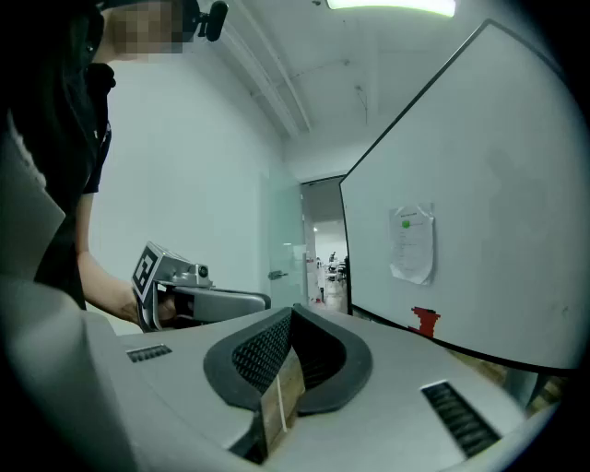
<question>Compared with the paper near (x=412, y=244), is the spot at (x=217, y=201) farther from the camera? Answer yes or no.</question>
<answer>Yes</answer>
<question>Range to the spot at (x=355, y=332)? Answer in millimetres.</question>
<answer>63 mm</answer>
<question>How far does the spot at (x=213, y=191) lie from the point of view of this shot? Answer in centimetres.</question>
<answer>98.3 cm</answer>
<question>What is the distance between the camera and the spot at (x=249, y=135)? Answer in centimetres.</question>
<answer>149.3 cm</answer>
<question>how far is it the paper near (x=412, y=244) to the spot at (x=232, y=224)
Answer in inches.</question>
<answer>47.8 in</answer>
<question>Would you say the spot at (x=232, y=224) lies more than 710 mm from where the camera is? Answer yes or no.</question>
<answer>Yes</answer>
